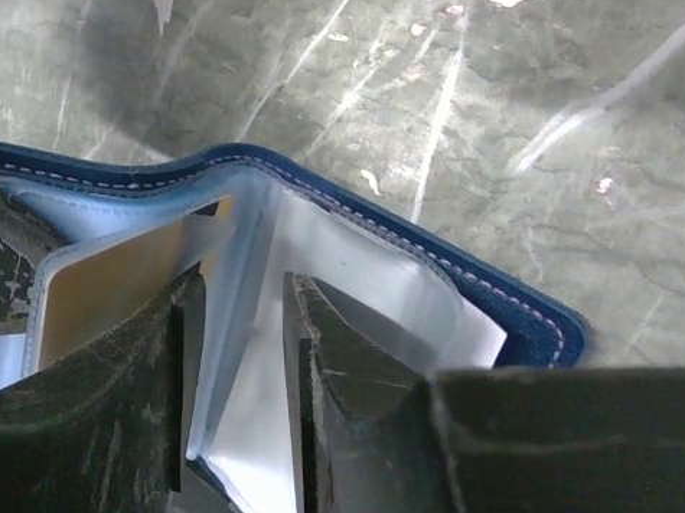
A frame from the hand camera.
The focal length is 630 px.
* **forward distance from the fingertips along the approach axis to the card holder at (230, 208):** 1.2 centimetres
